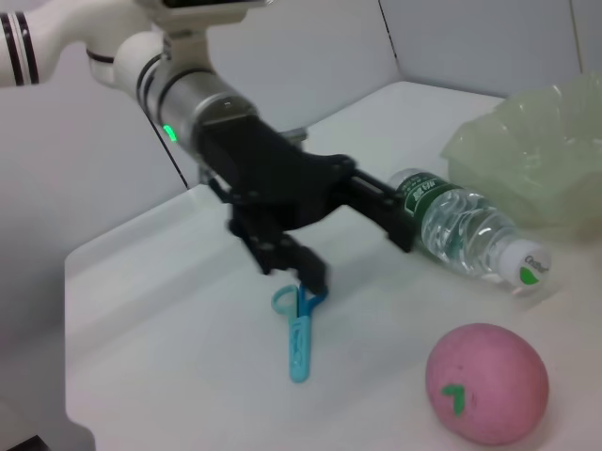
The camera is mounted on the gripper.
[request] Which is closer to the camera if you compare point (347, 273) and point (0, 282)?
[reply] point (347, 273)
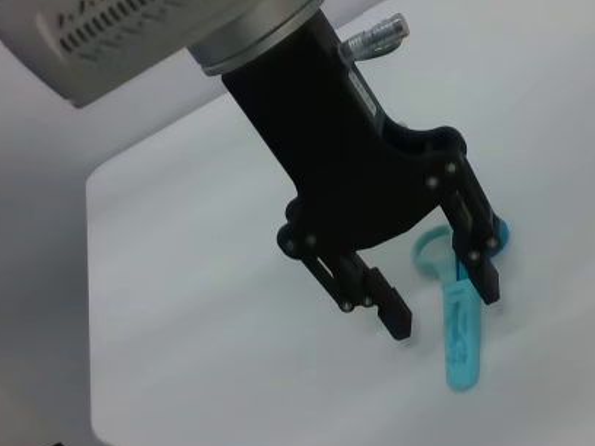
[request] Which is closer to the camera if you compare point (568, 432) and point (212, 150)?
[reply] point (568, 432)
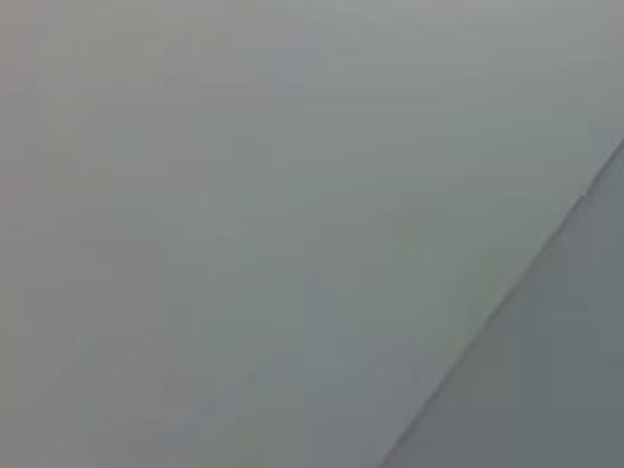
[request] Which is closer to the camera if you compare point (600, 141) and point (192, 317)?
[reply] point (192, 317)
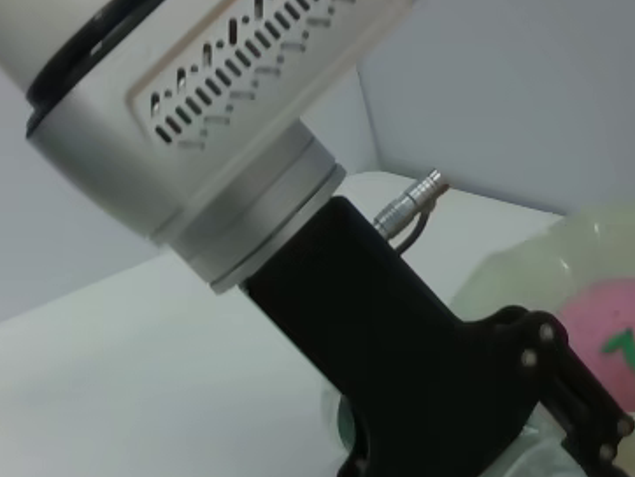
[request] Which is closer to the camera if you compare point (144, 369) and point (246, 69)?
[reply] point (246, 69)
